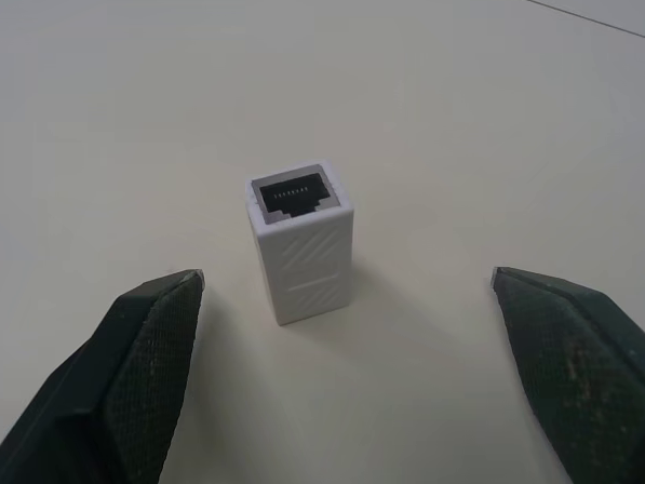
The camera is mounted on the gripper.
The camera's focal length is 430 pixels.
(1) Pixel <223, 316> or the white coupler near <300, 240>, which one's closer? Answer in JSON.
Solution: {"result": "white coupler near <300, 240>"}
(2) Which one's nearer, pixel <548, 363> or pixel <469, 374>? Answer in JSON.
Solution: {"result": "pixel <548, 363>"}
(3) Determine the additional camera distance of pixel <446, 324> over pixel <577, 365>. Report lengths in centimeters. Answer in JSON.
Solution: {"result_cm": 4}
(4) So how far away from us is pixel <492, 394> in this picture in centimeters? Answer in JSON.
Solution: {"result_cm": 9}
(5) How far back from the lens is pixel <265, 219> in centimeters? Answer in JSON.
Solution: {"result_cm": 9}
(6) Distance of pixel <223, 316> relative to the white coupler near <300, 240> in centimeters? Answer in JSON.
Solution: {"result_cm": 4}
